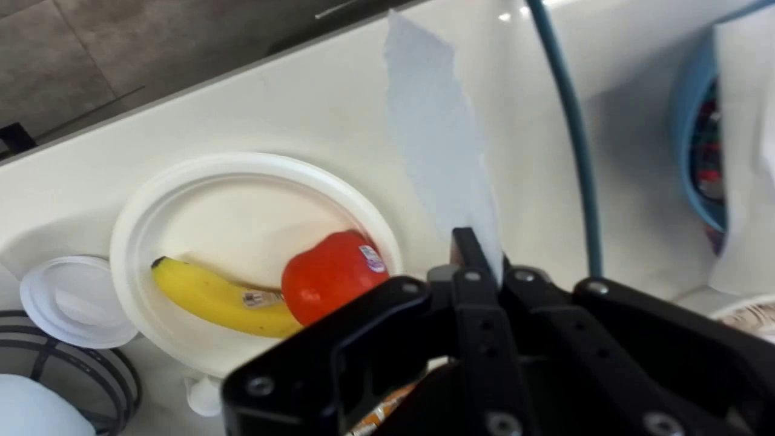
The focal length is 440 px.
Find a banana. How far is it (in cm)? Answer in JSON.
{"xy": [212, 297], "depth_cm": 34.6}
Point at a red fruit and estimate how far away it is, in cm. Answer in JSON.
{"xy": [332, 272], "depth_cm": 30.7}
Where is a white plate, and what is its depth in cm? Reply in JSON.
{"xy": [254, 166], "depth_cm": 31.0}
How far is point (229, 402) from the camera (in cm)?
8.2
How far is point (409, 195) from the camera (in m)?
0.345
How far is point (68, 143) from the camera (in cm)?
31.6
